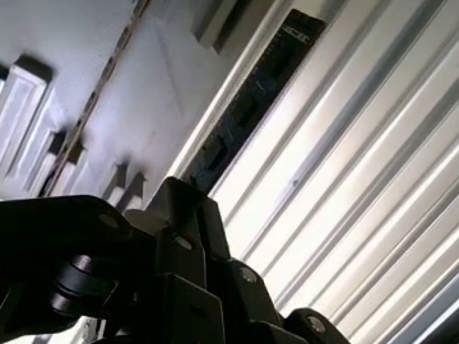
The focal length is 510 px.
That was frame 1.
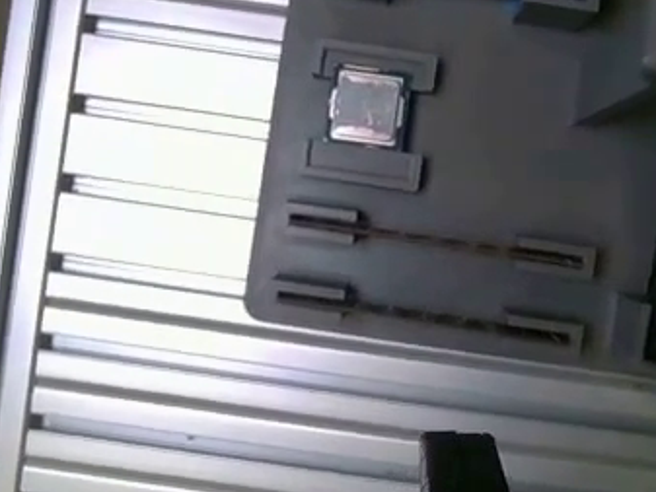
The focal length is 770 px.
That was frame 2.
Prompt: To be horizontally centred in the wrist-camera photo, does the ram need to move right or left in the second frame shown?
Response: left

